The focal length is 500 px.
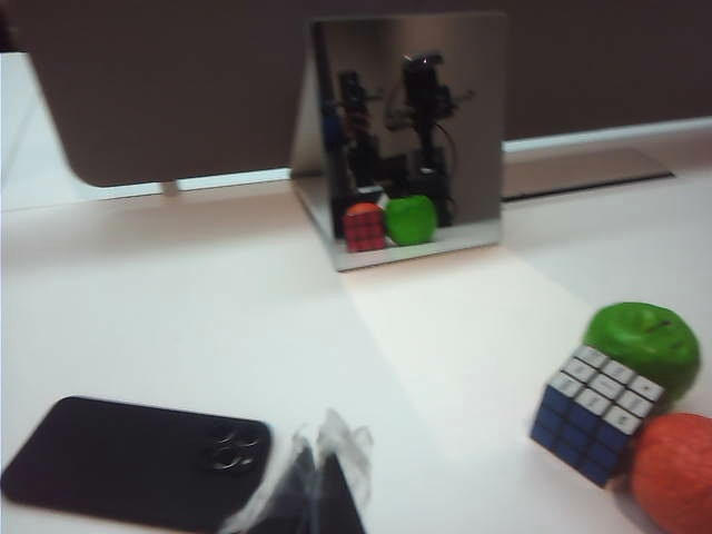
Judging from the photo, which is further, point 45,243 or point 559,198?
point 559,198

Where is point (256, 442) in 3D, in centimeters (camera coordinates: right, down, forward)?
(-7.5, 11.9, 34.7)

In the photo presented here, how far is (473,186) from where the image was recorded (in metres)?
0.54

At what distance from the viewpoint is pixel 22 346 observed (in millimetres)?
424

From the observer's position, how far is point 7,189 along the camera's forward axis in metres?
0.63

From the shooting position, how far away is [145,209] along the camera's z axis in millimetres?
607

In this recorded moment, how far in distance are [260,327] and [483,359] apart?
19.8 centimetres

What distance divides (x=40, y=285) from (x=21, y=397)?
0.14m

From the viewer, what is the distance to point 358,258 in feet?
1.72

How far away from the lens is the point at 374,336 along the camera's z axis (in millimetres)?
450

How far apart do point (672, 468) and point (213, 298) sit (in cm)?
38.5

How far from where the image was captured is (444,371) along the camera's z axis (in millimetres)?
419

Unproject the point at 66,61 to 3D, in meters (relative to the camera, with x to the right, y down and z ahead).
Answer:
(-0.298, -0.206, 0.504)

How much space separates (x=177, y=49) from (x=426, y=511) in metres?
0.50

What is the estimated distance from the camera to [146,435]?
350mm

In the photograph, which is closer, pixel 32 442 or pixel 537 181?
pixel 32 442

